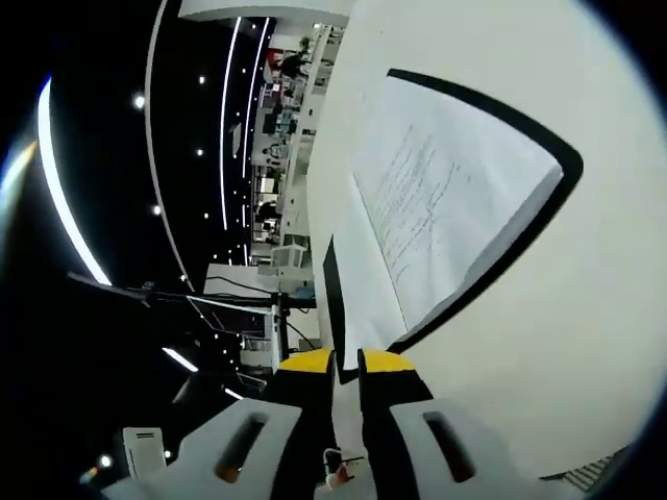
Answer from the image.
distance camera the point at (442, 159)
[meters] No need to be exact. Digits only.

0.15

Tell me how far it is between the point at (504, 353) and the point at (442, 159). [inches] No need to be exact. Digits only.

6

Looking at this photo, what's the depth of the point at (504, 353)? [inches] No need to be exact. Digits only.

4

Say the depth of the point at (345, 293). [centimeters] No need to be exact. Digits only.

40

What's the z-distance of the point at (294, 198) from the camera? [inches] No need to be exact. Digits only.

101

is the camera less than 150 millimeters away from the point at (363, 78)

No.

